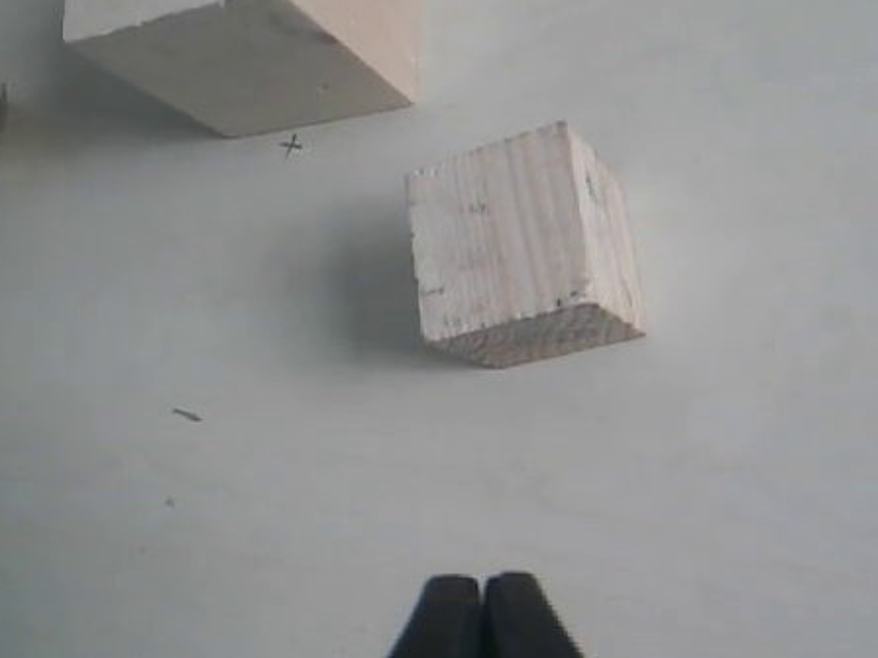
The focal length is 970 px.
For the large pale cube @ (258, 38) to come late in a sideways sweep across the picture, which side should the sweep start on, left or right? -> Right.
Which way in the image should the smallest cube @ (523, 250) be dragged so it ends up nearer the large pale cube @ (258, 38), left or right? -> Left.
